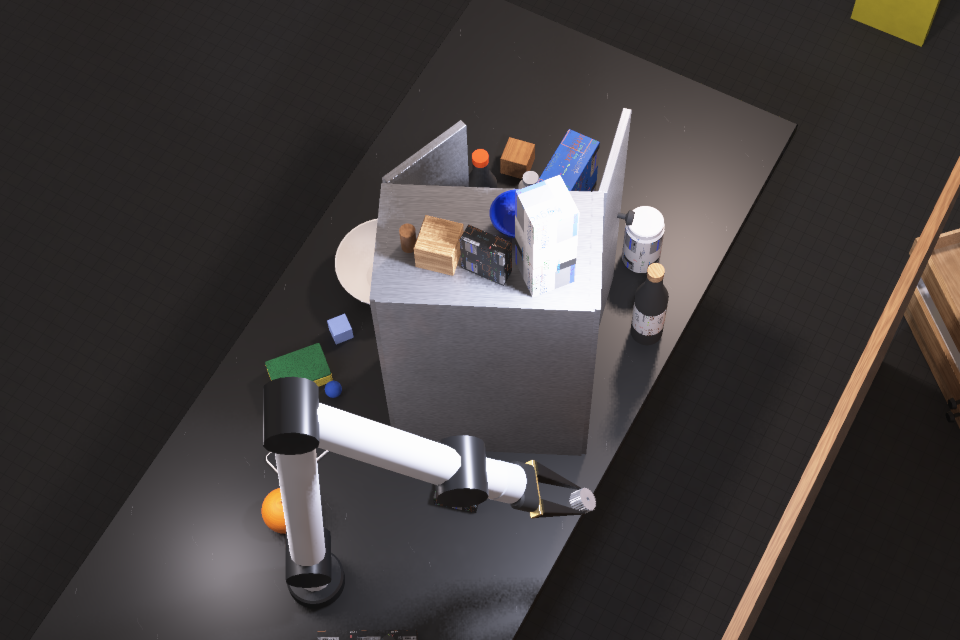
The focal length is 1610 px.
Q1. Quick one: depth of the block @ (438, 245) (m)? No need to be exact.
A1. about 2.4 m

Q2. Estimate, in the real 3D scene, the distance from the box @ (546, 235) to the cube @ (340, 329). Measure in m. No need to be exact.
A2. about 0.8 m

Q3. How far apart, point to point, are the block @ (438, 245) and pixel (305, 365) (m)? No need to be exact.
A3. about 0.6 m

